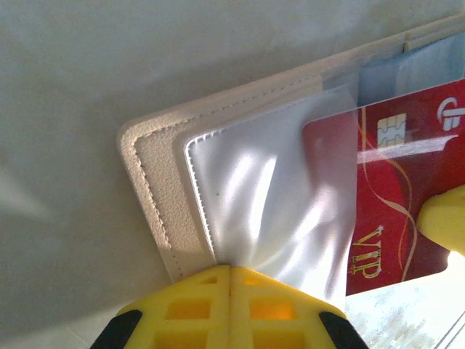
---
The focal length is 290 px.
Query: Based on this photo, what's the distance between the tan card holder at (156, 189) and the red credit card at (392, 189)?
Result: Approx. 7.9 cm.
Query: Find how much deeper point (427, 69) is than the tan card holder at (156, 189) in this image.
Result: Approx. 3.2 cm.
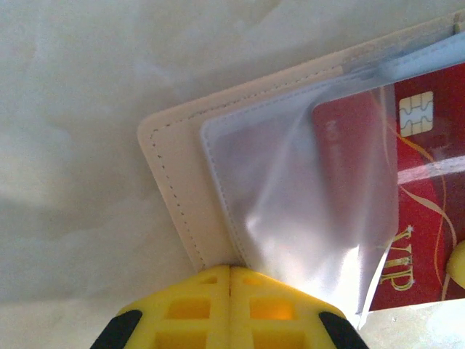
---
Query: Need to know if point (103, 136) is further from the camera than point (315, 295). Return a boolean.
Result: False
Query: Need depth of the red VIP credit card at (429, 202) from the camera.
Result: Approx. 9.2 cm.
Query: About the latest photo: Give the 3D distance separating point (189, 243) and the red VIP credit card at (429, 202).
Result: Approx. 7.8 cm.
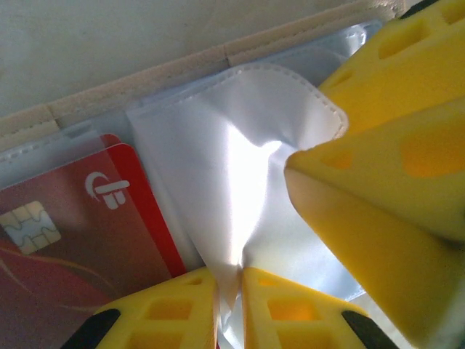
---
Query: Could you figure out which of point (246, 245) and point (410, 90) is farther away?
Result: Point (246, 245).
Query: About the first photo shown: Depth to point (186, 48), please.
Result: Approx. 6.8 cm.
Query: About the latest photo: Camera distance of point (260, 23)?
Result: Approx. 7.5 cm.
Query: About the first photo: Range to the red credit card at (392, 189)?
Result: Approx. 9.8 cm.
